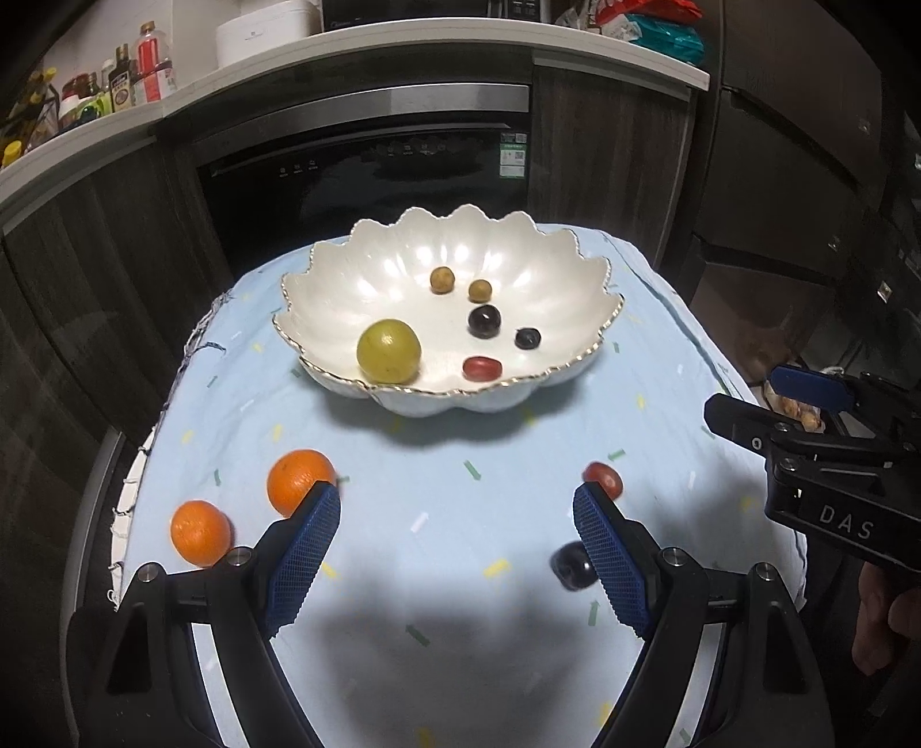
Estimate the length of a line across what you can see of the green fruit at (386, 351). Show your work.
Physical span ≈ 4.6 cm
Edge pixels: (356, 351), (421, 352)
Apparent span = √((421 − 356)² + (352 − 351)²) = 65 px
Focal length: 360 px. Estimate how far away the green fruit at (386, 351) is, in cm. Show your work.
Depth = focal length × physical span ÷ apparent span = 360 × 4.6 ÷ 65 = 25.5 cm
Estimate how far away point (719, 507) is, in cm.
19.1
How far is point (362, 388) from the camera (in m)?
0.201
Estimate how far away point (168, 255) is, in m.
0.417
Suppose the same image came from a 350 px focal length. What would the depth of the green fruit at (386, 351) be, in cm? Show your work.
Depth = focal length × physical span ÷ apparent span = 350 × 4.6 ÷ 65 = 24.8 cm
